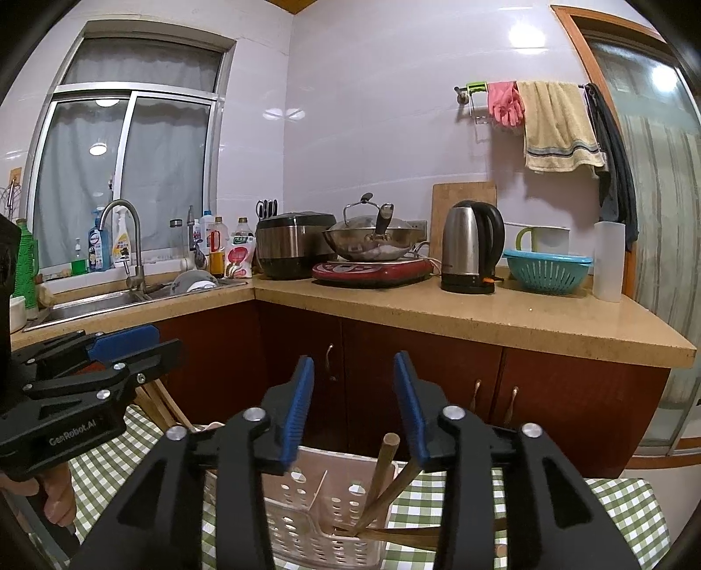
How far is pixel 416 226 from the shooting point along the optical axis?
1.047 meters

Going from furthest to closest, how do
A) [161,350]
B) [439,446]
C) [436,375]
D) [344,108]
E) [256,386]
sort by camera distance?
[344,108]
[256,386]
[436,375]
[161,350]
[439,446]

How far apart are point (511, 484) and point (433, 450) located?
0.105ft

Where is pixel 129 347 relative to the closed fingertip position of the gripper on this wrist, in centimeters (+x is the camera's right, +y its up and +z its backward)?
(-15.9, 0.0, -0.9)

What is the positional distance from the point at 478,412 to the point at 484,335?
166 millimetres

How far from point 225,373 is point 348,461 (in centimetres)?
69.3

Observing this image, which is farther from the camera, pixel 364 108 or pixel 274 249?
pixel 364 108

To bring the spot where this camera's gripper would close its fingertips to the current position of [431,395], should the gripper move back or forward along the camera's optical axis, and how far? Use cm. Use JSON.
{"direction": "back", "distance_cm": 3.7}

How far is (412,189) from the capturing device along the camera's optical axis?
1.036 metres

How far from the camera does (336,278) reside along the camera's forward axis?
2.442 feet

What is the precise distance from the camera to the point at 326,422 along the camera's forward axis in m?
0.732

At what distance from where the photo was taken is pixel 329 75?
1166 mm

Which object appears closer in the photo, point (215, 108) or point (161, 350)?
point (161, 350)

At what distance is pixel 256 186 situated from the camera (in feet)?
4.532

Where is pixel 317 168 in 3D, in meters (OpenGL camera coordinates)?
(-0.189, 0.687, -1.331)

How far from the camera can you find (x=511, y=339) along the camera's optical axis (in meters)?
0.378

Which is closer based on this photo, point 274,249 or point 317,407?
point 317,407

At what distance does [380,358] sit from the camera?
22.34 inches

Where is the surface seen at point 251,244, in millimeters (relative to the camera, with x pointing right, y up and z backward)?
(-432, 217, -1074)

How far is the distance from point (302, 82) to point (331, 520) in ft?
6.425

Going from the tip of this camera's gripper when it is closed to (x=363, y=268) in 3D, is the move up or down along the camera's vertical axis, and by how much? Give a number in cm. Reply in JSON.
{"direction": "up", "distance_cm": 10.9}

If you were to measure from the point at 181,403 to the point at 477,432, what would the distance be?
0.818m

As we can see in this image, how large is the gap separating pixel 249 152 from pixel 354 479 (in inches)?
62.97

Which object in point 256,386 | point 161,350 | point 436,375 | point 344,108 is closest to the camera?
point 161,350

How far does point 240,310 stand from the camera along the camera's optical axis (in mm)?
792

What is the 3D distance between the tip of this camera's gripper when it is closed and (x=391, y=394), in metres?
0.481

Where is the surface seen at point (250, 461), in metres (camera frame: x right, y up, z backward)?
(-0.028, -0.046, -0.060)
